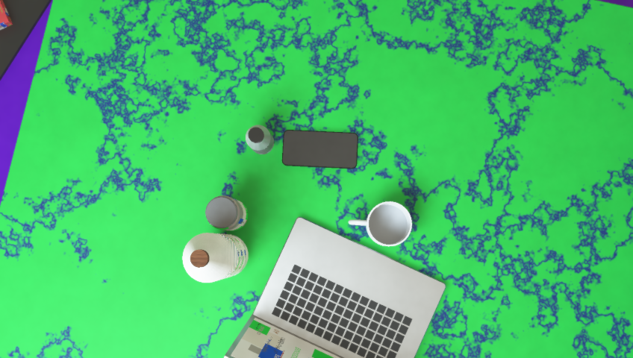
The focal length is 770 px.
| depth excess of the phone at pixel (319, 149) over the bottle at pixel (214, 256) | 28 cm |
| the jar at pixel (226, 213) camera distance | 145 cm |
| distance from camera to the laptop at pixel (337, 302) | 157 cm |
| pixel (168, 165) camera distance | 161 cm |
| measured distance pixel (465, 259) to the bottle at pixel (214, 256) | 54 cm |
